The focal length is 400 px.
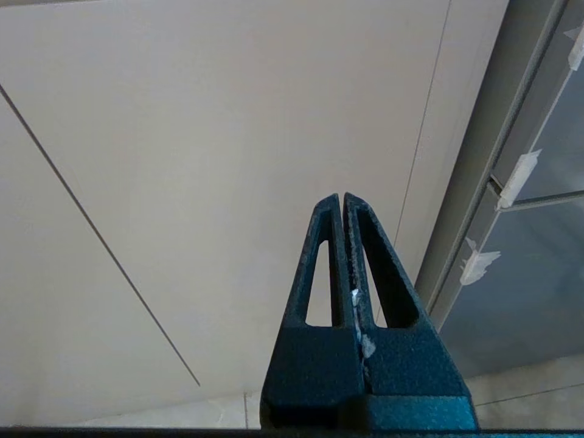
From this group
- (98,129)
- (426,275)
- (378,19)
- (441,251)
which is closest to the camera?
(378,19)

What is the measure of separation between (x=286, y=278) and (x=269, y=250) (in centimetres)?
9.6

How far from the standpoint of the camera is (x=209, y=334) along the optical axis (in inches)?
32.44

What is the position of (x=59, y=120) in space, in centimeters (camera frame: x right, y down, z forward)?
(-23.8, -10.2, 41.7)

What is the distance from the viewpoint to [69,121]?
420mm

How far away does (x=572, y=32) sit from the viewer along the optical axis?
363 millimetres

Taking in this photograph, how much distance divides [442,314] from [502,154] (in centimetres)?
37.8

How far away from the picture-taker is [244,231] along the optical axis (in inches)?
23.45

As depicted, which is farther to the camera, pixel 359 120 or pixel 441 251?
pixel 441 251

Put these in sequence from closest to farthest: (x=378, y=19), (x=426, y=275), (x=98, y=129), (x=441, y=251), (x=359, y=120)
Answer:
(x=378, y=19) < (x=98, y=129) < (x=359, y=120) < (x=441, y=251) < (x=426, y=275)

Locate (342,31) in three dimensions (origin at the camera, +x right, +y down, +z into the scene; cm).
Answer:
(5.0, -18.7, 39.6)

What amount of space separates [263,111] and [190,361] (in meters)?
0.66

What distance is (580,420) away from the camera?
1.02m

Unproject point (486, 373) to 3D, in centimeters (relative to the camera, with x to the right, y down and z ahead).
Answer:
(55.1, 43.8, 109.7)

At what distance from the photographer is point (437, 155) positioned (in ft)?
1.79

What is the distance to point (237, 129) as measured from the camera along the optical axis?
461 millimetres

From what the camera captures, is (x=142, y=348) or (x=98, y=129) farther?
(x=142, y=348)

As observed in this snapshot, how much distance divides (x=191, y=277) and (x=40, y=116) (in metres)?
0.33

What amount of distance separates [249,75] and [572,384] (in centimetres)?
123.8

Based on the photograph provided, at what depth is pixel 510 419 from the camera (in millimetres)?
1030

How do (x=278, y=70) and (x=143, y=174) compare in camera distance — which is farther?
(x=143, y=174)

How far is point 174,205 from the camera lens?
0.53 meters

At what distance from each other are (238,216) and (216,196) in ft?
0.17
